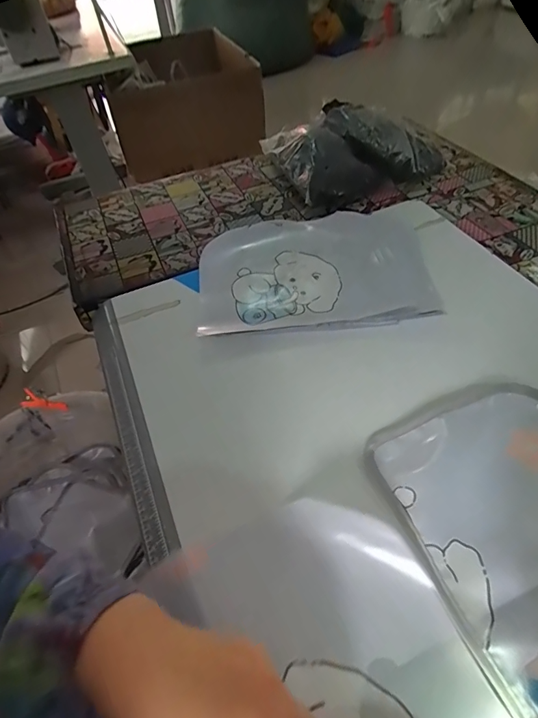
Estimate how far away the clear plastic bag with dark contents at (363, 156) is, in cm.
72.8
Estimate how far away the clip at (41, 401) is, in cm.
82.7
